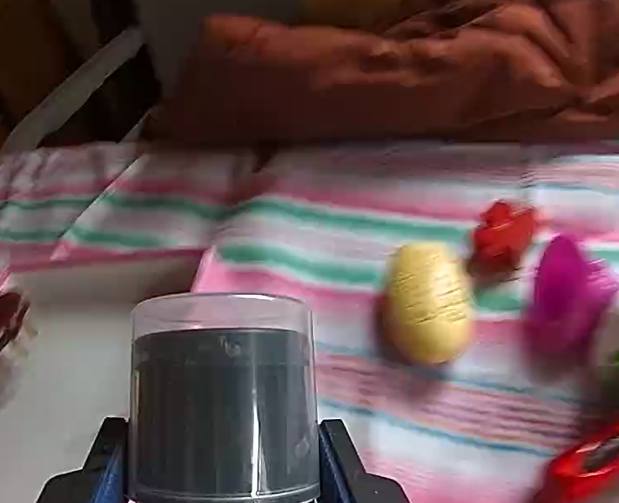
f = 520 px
depth reading for the red clip near <607, 452> (centimetres)	17.2
distance from the brown quilt near <519, 36> to the spot at <382, 169> (centimetres)	15.1
farther from viewpoint the spot at <368, 447> vs the brown quilt near <519, 36>	brown quilt near <519, 36>
the spot at <194, 313> or the spot at <18, 26> nearer camera	spot at <194, 313>
viewer distance to the spot at <479, 49> (centimetres)	33.3
